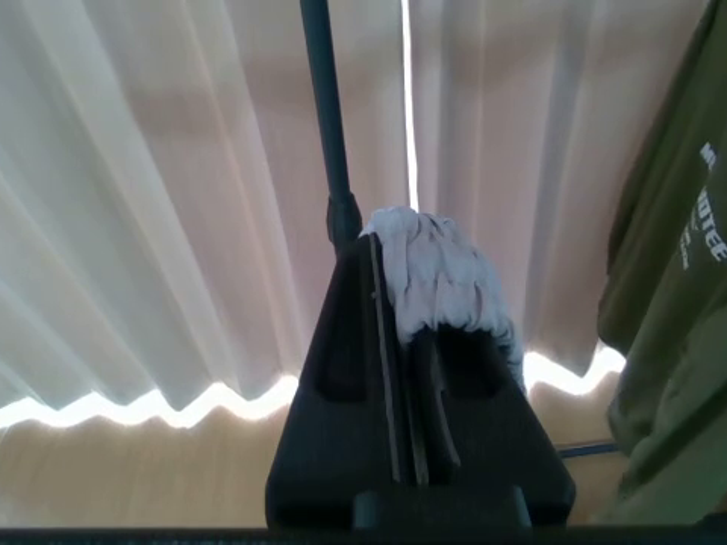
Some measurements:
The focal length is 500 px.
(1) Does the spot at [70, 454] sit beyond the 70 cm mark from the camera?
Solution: yes
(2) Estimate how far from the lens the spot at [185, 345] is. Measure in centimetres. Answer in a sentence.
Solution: Relative to the camera, the spot at [185, 345] sits at a depth of 97.3 cm.
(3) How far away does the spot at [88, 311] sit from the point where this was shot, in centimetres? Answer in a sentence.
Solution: From the lens, the spot at [88, 311] is about 87.8 cm away.
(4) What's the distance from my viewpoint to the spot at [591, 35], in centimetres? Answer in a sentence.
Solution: The distance from the camera to the spot at [591, 35] is 56.8 cm.
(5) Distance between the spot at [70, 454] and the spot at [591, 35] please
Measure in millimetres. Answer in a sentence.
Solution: The spot at [591, 35] lies at a distance from the spot at [70, 454] of about 1364 mm.
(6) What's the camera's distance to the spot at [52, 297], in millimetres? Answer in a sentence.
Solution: Relative to the camera, the spot at [52, 297] sits at a depth of 846 mm.
